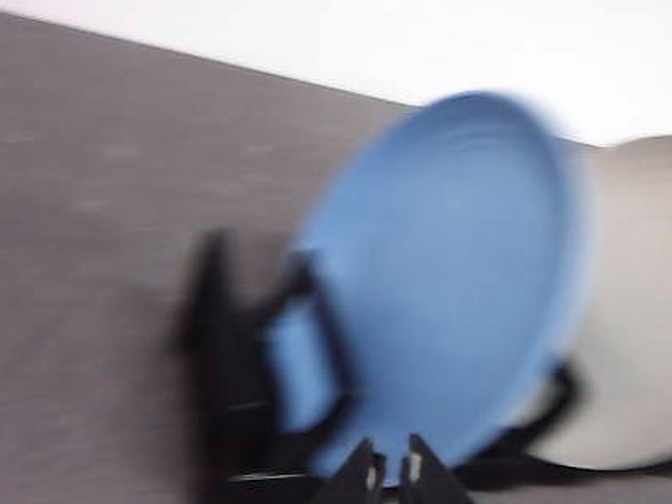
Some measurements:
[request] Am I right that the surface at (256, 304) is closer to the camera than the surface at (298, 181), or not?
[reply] yep
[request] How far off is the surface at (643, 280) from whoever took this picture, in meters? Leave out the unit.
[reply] 0.434
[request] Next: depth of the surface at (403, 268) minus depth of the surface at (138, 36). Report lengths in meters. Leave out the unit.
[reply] -0.295
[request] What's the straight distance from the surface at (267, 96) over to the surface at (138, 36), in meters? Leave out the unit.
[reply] 0.128
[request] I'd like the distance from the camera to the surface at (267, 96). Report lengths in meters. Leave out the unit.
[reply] 0.707
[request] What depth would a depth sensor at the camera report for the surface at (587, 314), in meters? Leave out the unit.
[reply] 0.453
